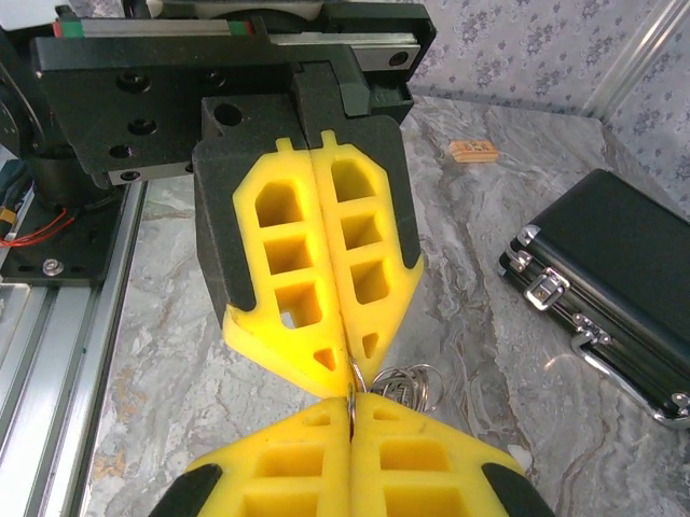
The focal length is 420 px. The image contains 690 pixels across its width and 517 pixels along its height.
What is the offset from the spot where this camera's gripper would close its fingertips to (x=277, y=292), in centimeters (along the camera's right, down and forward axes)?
(-1.7, -2.8, 0.2)

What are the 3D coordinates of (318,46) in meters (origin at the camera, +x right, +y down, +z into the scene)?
(-0.007, -0.054, 0.106)

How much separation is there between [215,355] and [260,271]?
0.24 metres

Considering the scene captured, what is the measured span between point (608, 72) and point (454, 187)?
0.45 metres

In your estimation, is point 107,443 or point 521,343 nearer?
point 107,443

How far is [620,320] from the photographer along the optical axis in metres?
0.35

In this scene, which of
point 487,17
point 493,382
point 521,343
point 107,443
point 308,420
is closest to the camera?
point 308,420

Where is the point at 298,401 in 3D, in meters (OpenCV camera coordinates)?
(-0.035, 0.103, 0.304)

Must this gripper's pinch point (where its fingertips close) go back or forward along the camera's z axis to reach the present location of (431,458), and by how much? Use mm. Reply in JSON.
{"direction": "back", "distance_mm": 22}

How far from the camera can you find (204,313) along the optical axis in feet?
1.09

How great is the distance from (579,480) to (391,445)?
1.053ft

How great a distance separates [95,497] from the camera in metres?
0.24

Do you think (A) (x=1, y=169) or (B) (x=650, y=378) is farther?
(A) (x=1, y=169)

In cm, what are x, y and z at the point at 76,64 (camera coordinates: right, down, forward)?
(-5.4, -3.9, 8.3)

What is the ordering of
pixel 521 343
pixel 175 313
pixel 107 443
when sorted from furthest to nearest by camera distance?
pixel 521 343 → pixel 175 313 → pixel 107 443

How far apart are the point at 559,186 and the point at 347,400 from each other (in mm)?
574

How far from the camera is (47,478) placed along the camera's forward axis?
9.65 inches

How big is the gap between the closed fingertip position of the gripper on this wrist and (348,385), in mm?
9

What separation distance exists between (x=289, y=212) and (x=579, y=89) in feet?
2.71

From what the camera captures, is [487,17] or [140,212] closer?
[140,212]

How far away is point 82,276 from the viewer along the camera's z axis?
1.064ft

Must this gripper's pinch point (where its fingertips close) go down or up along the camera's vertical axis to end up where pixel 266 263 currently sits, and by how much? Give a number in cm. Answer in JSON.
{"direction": "up", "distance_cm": 3.4}

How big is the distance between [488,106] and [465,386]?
0.51 meters

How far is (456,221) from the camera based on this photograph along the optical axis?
18.67 inches

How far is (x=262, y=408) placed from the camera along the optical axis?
0.971 feet

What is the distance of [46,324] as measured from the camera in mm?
303

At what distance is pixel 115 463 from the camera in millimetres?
256
